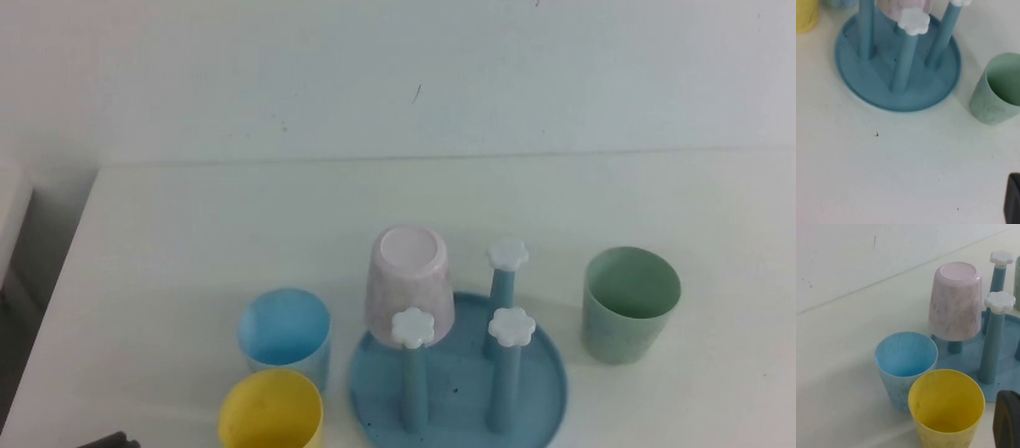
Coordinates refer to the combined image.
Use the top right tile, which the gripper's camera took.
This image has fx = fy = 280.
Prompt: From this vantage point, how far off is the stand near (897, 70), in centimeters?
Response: Around 35.6 centimeters.

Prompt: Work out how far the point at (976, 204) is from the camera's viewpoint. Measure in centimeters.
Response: Around 36.5 centimeters.

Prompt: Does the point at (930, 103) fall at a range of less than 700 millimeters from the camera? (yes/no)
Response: Yes.

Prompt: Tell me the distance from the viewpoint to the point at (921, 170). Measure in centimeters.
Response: Around 37.1 centimeters.

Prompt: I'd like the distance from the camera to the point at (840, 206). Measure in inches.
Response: Around 13.3 inches.

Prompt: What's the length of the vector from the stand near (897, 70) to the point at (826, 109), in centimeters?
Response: Around 11.1 centimeters.

